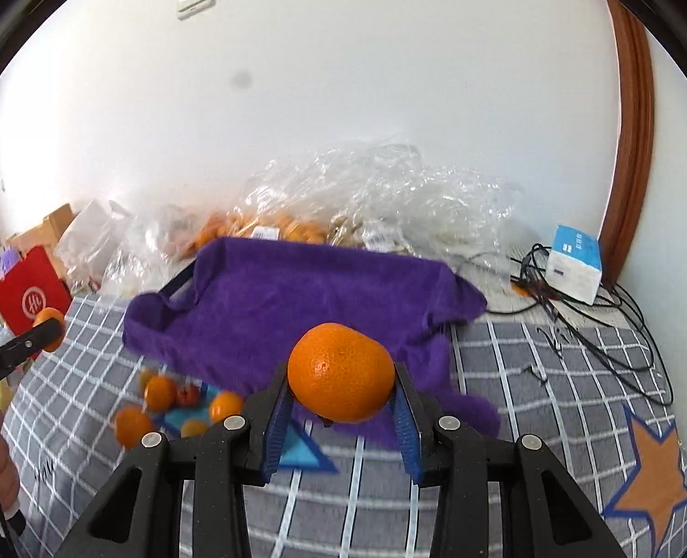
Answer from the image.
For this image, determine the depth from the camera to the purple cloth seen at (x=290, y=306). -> 31.4 cm
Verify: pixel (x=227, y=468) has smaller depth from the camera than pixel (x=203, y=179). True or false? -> true
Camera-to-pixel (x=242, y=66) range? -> 36.8 cm
